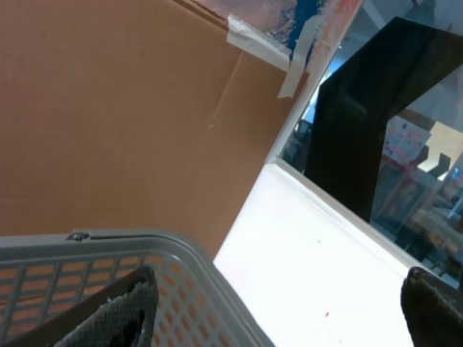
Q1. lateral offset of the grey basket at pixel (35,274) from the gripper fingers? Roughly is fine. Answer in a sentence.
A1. I'd say 29 centimetres left.

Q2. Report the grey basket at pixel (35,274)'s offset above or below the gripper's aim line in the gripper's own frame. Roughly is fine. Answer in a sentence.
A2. Move 19 centimetres down.

